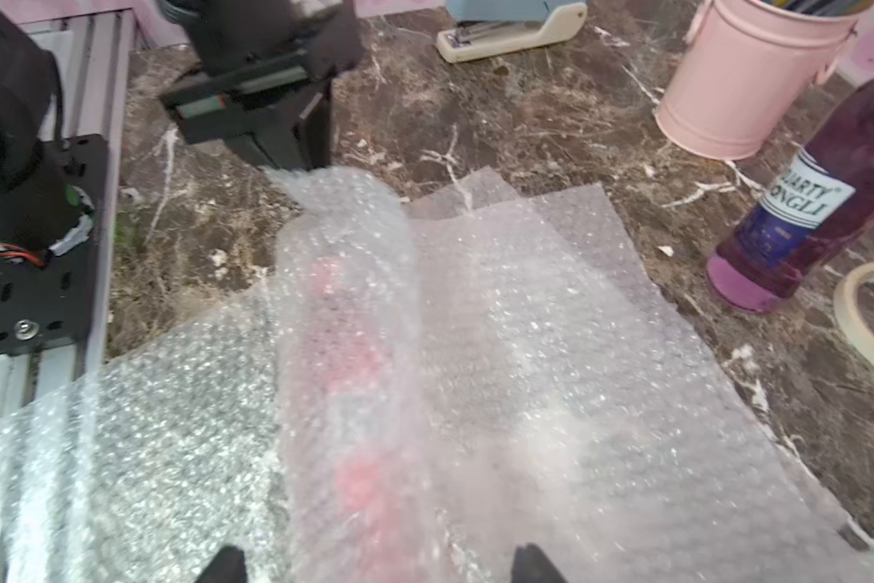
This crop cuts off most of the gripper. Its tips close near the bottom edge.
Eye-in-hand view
Prompt: The dark purple bottle at pixel (843, 170) is the target. How far do I shift sideways and vertically to align in centimetres? Positive means left and down.
Response: -23.9, -3.6

Prompt: How far is the dark purple bottle at pixel (843, 170) in front of your fingers, counting only the direction they point in centimetres?
Response: 18.4

